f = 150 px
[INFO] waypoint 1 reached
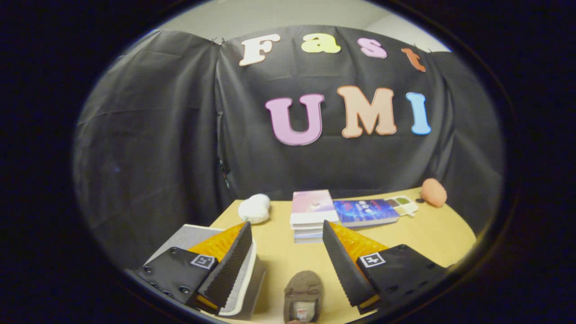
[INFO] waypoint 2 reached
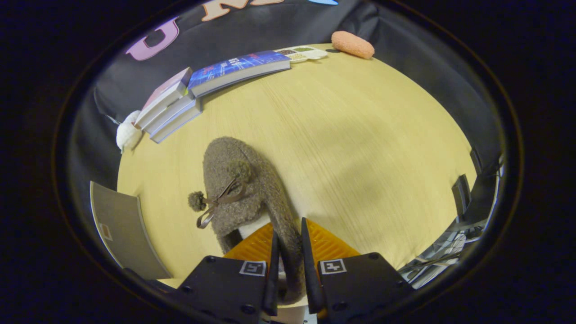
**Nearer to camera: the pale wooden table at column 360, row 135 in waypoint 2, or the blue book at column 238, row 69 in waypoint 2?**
the pale wooden table

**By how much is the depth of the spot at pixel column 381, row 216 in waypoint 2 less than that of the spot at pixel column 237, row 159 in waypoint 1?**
0.744 m

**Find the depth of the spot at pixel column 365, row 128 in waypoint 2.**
0.215 m

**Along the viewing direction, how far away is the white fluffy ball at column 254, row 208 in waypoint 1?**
0.583 m

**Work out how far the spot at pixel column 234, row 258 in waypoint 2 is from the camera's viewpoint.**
0.074 m

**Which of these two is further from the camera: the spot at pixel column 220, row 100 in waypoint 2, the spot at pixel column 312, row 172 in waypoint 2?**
the spot at pixel column 220, row 100 in waypoint 2

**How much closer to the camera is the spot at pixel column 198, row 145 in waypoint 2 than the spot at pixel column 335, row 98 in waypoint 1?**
0.475 m

